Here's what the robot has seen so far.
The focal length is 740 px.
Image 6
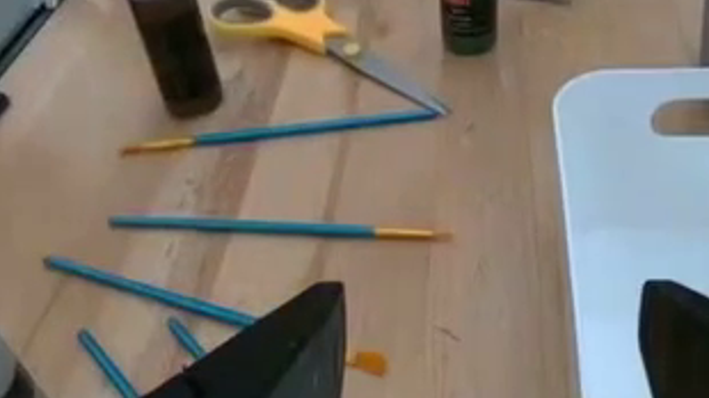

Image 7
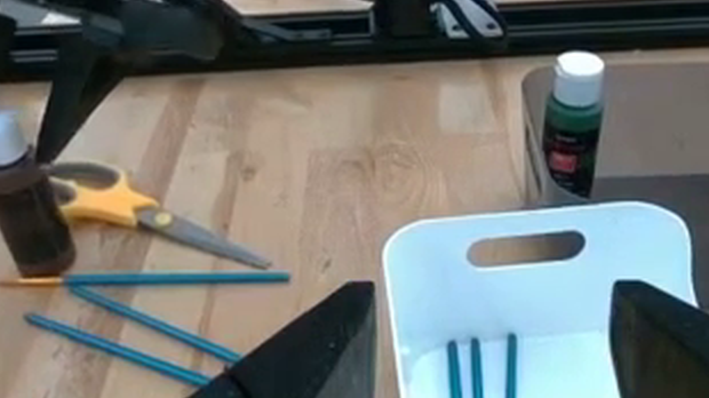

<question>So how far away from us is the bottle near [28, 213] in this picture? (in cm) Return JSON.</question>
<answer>{"answer_cm": 42.6}</answer>
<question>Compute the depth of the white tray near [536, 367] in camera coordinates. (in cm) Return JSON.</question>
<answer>{"answer_cm": 36.4}</answer>
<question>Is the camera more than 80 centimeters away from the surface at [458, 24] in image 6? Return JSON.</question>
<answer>{"answer": false}</answer>
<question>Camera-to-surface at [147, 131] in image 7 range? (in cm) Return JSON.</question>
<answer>{"answer_cm": 57.6}</answer>
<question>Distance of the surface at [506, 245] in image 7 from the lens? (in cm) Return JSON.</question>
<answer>{"answer_cm": 36.8}</answer>
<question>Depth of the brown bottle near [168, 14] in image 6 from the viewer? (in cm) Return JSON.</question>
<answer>{"answer_cm": 37.7}</answer>
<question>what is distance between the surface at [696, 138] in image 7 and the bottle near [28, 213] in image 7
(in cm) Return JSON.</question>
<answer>{"answer_cm": 43.0}</answer>
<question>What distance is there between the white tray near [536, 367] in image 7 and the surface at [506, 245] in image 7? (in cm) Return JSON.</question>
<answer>{"answer_cm": 6.2}</answer>
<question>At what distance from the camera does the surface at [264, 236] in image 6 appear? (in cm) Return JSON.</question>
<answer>{"answer_cm": 34.7}</answer>
